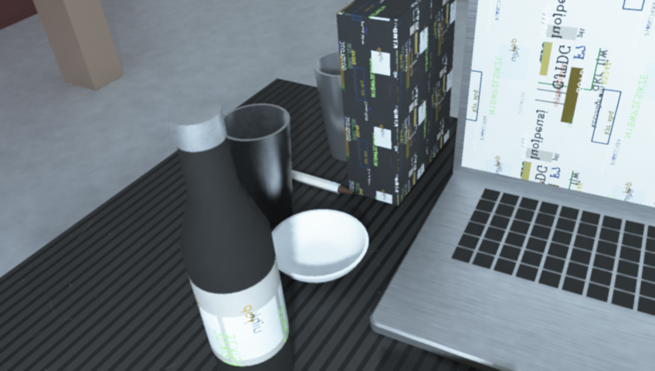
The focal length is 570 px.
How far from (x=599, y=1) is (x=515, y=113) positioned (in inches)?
4.89

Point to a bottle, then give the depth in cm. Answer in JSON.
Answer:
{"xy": [229, 249], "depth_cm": 34.9}

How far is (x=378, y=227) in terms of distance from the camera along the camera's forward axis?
57.8cm

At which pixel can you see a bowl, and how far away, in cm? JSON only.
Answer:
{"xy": [319, 245], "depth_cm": 55.8}

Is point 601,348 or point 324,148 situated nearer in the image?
point 601,348

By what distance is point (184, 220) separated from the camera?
0.36 metres

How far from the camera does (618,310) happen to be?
0.46 m

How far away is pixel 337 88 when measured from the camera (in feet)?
2.01

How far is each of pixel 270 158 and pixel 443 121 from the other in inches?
9.22

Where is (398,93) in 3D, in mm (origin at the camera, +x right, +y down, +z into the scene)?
(65, -84, 525)

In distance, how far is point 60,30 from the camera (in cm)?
243.5

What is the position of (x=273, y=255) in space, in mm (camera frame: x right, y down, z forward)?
(-36, 47, 383)

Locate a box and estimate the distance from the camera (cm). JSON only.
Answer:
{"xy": [395, 90], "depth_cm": 52.3}

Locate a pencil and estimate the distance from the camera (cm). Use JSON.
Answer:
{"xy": [320, 183], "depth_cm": 63.2}

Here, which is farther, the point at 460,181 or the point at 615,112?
the point at 460,181

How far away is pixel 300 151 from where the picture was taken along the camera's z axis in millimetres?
703

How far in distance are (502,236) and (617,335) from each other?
5.19 inches

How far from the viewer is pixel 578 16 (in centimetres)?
49.1

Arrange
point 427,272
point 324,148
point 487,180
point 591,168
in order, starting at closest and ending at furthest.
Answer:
point 427,272
point 591,168
point 487,180
point 324,148

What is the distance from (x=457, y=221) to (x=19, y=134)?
221.5 cm

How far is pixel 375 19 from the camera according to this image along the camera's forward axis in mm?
492
